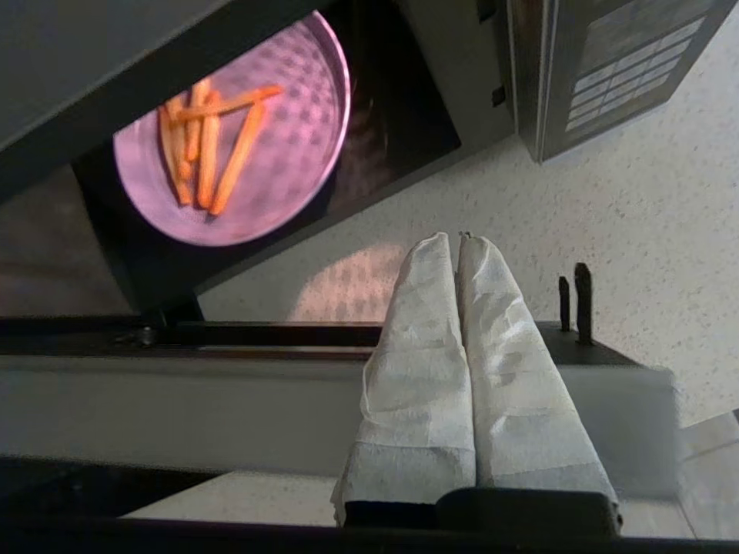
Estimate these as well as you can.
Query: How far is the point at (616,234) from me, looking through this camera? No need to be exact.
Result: 374 millimeters
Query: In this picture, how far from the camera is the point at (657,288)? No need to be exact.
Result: 363 millimeters
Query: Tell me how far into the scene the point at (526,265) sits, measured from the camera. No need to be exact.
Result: 398 millimeters
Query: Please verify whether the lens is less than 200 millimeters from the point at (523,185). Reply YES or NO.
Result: NO
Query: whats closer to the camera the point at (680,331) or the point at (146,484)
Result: The point at (680,331)
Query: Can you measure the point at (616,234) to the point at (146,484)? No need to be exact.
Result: 463 millimeters
